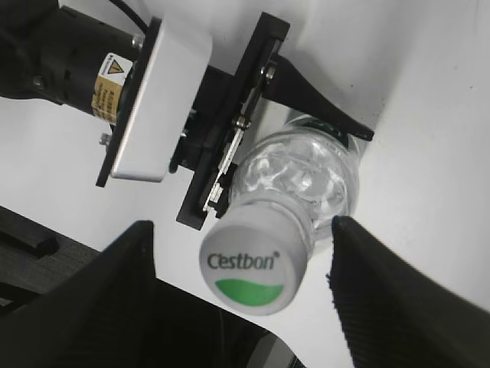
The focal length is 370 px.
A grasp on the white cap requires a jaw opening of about 29 millimetres.
